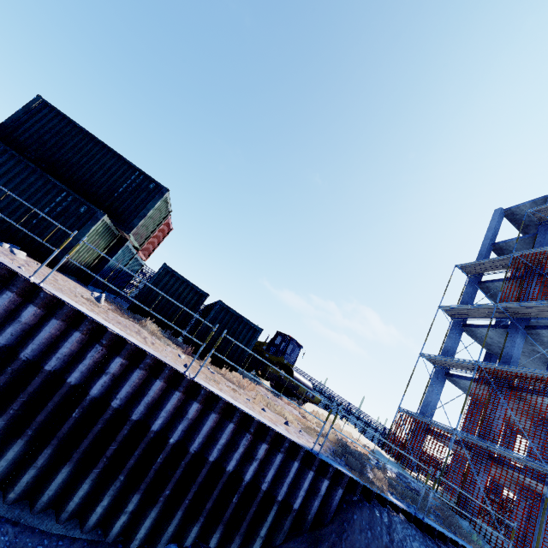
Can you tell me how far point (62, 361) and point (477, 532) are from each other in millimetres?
16816

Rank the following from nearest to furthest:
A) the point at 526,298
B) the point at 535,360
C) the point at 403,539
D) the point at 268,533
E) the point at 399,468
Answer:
the point at 268,533, the point at 403,539, the point at 399,468, the point at 526,298, the point at 535,360

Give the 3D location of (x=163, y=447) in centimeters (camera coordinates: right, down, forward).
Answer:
(-243, 383, 605)

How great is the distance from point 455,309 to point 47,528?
22.7 metres

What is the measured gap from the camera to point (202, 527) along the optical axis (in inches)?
241

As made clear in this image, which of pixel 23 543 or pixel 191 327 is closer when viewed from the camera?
pixel 23 543

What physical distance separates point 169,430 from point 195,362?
305 centimetres

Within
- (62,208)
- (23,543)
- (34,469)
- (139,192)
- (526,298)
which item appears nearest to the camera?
(23,543)

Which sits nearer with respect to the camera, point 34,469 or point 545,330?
point 34,469

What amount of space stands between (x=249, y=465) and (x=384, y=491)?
461 cm

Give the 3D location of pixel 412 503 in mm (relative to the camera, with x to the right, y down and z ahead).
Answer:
(4952, 8233, 9812)

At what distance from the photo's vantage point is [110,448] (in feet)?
18.7

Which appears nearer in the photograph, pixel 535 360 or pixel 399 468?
pixel 399 468

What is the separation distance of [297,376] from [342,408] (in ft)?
31.7

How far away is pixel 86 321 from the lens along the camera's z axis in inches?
233

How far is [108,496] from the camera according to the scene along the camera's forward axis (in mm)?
5582

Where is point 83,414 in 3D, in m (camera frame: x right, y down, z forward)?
(-3.97, 2.93, 5.71)

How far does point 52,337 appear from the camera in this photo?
227 inches

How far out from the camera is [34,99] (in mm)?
10875

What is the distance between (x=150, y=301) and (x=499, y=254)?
27334 millimetres

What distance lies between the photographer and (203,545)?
601 cm

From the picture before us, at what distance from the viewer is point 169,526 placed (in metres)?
5.84

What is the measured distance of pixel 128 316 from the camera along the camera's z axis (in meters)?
9.61
